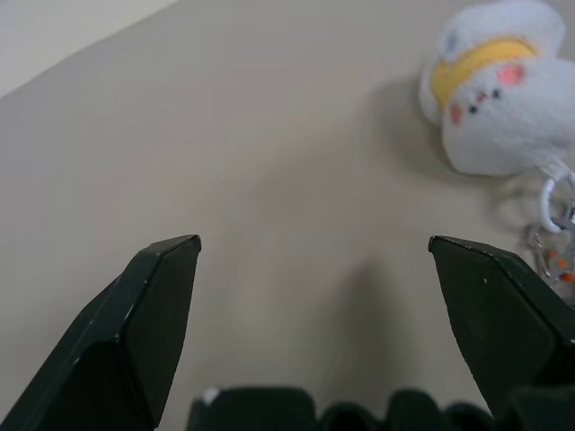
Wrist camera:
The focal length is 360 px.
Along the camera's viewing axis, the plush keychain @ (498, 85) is 115 millimetres out.
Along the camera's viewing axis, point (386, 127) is 159 millimetres out.
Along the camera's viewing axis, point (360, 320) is 116 millimetres out.
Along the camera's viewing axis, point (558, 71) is 111 millimetres out.
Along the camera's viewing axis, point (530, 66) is 113 millimetres out.
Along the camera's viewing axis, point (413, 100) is 162 millimetres out.
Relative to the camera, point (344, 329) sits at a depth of 116 millimetres.
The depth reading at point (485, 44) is 121 millimetres.
